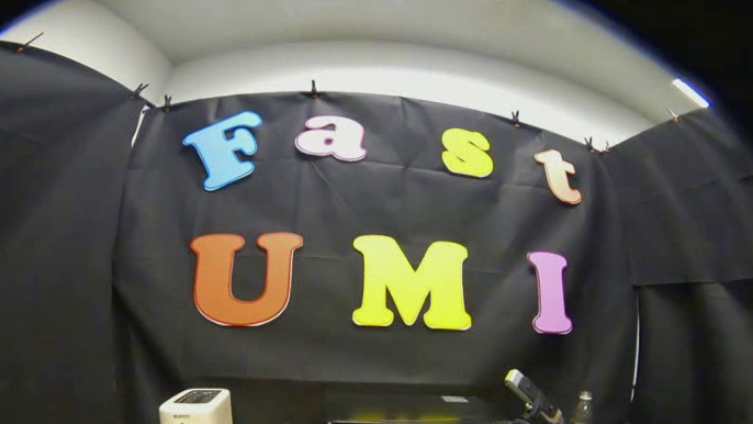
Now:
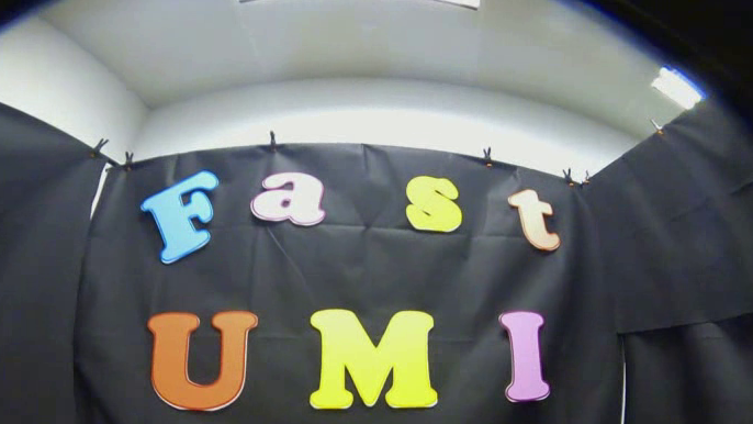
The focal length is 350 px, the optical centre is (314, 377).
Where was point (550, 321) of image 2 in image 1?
[573, 264]
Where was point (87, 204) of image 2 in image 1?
[126, 140]
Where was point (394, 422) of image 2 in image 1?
[431, 343]
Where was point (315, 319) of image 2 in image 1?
[358, 242]
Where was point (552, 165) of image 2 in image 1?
[575, 133]
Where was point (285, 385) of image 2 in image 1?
[329, 301]
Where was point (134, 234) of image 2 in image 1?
[174, 166]
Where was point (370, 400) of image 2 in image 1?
[409, 319]
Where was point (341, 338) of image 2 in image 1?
[383, 261]
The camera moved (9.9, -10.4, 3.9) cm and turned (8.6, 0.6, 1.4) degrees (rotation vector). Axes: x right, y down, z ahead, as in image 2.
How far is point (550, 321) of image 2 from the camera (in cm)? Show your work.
Same point in image 1: (573, 264)
Lens distortion: too large to triangulate
Depth by eye ≈ 82.5 cm
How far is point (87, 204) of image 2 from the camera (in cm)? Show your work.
Same point in image 1: (126, 140)
Lens distortion: too large to triangulate
Depth by eye ≈ 80.3 cm
